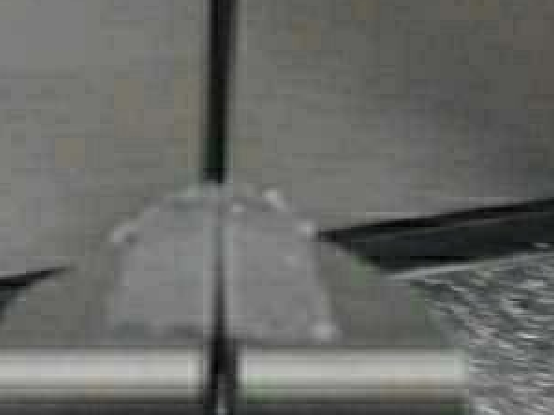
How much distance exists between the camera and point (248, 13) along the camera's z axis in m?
1.13

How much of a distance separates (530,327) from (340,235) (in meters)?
0.23

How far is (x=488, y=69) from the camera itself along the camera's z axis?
125.4 cm

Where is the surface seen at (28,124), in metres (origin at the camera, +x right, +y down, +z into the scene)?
(-0.229, -0.077, 1.126)

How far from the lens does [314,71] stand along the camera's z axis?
1.19 meters

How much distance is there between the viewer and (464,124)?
128.9 cm

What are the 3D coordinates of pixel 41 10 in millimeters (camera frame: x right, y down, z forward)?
(-206, -173, 1062)

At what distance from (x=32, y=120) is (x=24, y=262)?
0.17 metres

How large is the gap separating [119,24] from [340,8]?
0.21 meters

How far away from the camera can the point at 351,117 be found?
4.062 feet

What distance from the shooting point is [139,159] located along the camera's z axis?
1188 millimetres

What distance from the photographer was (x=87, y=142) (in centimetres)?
115.8

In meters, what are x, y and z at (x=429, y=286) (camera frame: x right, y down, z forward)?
(0.172, 0.090, 1.394)

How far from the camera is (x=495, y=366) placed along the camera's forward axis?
129.8cm

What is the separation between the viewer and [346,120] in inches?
48.78
